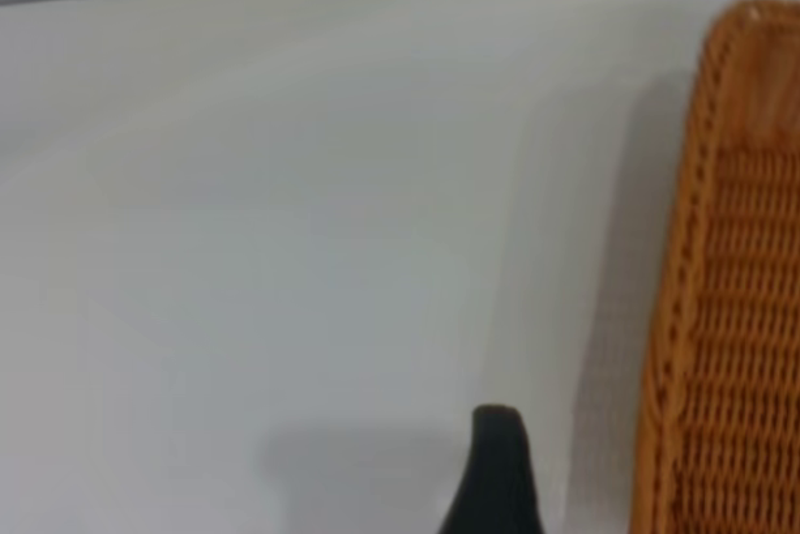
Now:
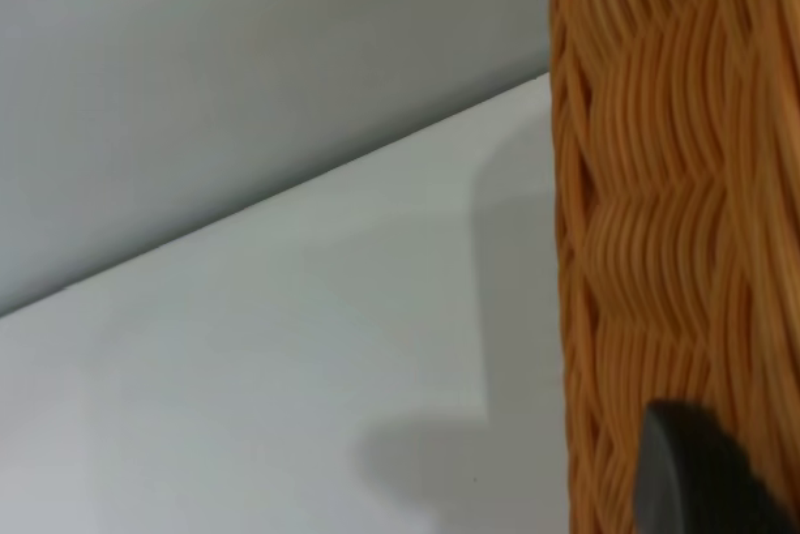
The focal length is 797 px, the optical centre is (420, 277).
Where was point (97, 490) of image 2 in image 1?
[293, 120]
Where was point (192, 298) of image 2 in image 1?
[389, 14]
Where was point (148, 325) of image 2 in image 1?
[352, 24]
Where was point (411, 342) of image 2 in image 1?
[544, 88]
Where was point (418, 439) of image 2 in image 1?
[532, 151]
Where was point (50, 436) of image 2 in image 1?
[265, 76]
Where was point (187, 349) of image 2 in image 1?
[378, 47]
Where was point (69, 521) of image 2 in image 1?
[269, 135]
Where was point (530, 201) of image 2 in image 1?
[658, 18]
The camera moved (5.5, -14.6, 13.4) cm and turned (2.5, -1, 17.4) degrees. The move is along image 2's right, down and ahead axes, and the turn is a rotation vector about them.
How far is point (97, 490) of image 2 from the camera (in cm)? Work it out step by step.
Same point in image 1: (293, 120)
Lens distortion: small
With the camera's turn undone = (293, 120) rotated by (-2.5, 1, -17.4) degrees = (272, 198)
Shift in y = 198 - 490 = -292 px
Pixels from centre = 198 - 277 = -79 px
Depth = (focal length * move down - pixels from centre * move ahead) / shift = (797 * (-14.6) - (-79) * 13.4) / (-292) = (-11636.2 - (-1058.6)) / (-292) = -10577.6 / (-292) = 36.2 cm
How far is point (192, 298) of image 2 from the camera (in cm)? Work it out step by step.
Same point in image 1: (389, 14)
Lens distortion: small
With the camera's turn undone = (389, 14) rotated by (-2.5, 1, -17.4) degrees = (332, 71)
Shift in y = 71 - 298 = -227 px
Pixels from centre = 71 - 277 = -206 px
Depth = (focal length * move down - pixels from centre * move ahead) / shift = (797 * (-14.6) - (-206) * 13.4) / (-227) = (-11636.2 - (-2760.4)) / (-227) = -8875.8 / (-227) = 39.1 cm
